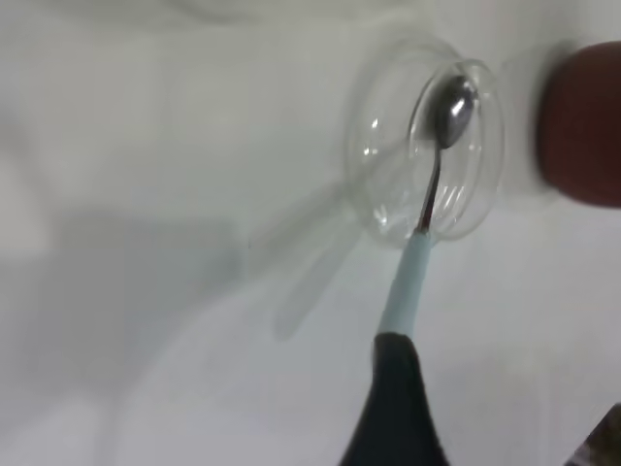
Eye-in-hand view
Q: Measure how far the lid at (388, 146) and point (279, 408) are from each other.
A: 4.5 in
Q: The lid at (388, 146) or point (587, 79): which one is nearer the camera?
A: The lid at (388, 146)
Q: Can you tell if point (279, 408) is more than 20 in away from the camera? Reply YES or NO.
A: NO
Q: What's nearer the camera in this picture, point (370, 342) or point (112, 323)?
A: Point (112, 323)
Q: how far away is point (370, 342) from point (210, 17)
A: 6.0 in
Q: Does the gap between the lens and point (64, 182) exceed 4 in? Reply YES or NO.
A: YES
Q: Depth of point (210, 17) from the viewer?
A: 7.0 in
